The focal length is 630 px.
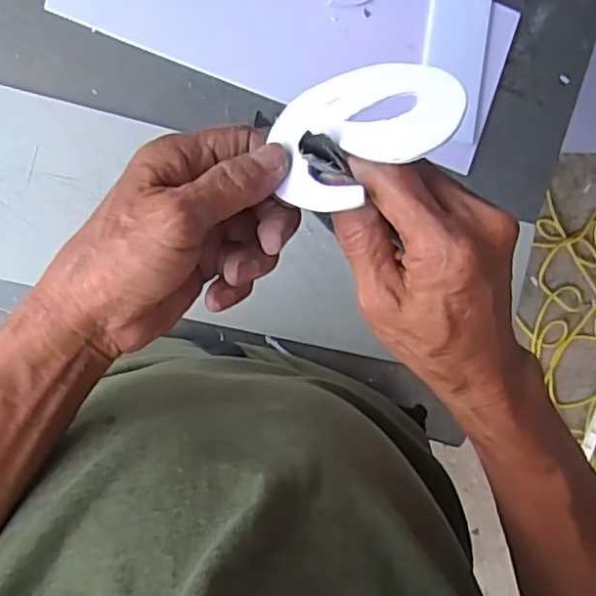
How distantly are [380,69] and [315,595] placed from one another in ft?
0.735

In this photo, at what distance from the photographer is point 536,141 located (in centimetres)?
53.2

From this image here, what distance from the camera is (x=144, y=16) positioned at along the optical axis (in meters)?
0.462

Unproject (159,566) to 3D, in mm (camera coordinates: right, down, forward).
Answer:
(-54, 104, 247)

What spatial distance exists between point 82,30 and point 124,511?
1.175 feet

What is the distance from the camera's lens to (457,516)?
1.393ft

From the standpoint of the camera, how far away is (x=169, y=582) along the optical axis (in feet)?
0.791

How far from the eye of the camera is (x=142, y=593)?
0.787ft

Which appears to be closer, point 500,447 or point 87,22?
point 500,447

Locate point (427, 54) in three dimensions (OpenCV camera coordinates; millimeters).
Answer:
(104, -198, 503)

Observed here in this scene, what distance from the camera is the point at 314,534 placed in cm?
26.5

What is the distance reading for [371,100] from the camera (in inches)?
11.05

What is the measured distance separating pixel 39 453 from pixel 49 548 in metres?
0.046

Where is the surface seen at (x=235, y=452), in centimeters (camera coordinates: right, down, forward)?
(-2.9, 7.0, 28.7)

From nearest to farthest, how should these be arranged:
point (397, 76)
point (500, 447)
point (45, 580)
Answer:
1. point (45, 580)
2. point (397, 76)
3. point (500, 447)

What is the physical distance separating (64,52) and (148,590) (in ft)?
1.254

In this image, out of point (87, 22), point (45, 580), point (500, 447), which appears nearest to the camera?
point (45, 580)

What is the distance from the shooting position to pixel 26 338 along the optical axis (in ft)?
0.862

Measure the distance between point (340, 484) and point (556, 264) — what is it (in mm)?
1253

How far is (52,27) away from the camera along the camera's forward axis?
1.475 ft

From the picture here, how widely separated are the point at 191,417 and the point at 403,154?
0.156 meters

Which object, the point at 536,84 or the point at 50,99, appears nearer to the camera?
the point at 50,99

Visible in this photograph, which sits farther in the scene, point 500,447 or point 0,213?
point 0,213
